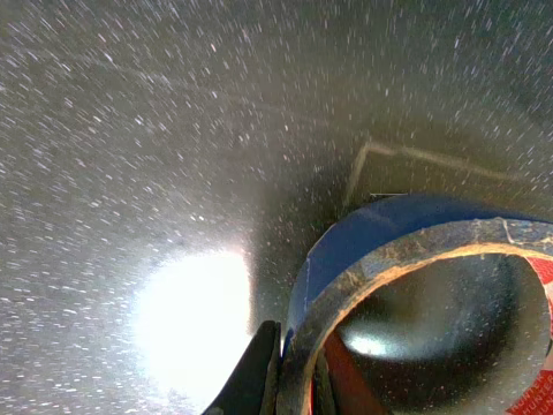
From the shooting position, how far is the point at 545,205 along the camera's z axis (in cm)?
13.3

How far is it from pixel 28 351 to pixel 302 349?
136 mm

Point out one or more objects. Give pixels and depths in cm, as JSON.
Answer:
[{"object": "tape roll", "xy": [424, 244], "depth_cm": 6.9}]

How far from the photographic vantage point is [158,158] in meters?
0.149

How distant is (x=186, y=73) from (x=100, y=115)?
0.038 meters

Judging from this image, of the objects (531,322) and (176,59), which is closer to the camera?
(531,322)

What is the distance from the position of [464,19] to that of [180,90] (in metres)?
0.109

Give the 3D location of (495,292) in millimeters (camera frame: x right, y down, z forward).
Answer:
(75, 29, 124)

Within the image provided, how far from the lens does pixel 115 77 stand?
0.493 feet

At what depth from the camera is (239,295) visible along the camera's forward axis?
14.6 cm

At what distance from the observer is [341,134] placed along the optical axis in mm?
141

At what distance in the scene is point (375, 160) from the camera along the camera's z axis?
139 millimetres

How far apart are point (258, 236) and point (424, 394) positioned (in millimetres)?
82

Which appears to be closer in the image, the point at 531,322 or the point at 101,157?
the point at 531,322

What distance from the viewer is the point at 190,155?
0.484ft

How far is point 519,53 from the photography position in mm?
133

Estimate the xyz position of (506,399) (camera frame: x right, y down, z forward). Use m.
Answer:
(0.076, 0.064, 0.120)

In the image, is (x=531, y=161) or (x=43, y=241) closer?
(x=531, y=161)
